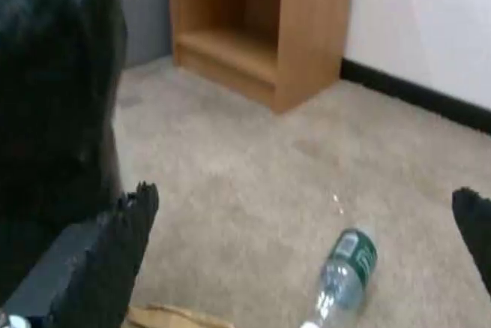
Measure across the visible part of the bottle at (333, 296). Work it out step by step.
Physical size ≈ 5.8 cm
Edge pixels: (317, 290), (360, 306)
Apparent size = sqrt((360 - 317)^2 + (306 - 290)^2) = 46 px
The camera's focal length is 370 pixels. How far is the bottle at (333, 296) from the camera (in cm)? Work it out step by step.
Distance from the camera = focal length * physical size / apparent size = 370 * 5.8 / 46 = 46.7 cm
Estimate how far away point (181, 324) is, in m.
0.402
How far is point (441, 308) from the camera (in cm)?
50.8
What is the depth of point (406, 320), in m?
0.489
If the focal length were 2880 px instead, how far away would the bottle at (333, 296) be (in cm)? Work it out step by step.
Distance from the camera = focal length * physical size / apparent size = 2880 * 5.8 / 46 = 363.1 cm
